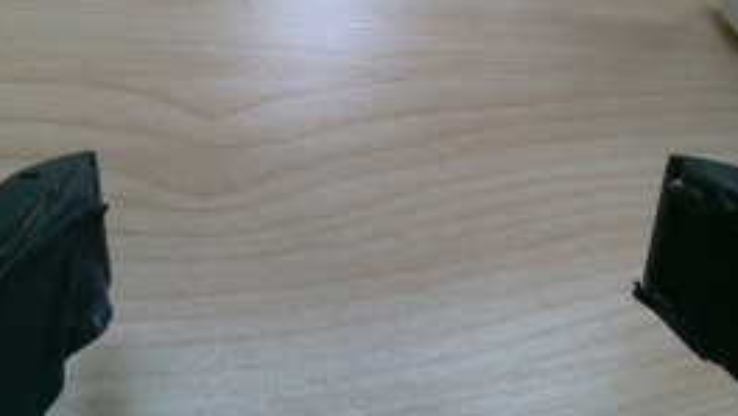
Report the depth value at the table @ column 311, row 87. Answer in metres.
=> 0.161
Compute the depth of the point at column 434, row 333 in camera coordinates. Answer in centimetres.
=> 12.6
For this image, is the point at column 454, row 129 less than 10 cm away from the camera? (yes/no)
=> No
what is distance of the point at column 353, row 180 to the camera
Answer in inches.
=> 5.7
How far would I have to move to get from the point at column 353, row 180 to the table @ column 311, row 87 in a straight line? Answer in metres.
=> 0.032
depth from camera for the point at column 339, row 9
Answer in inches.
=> 7.3
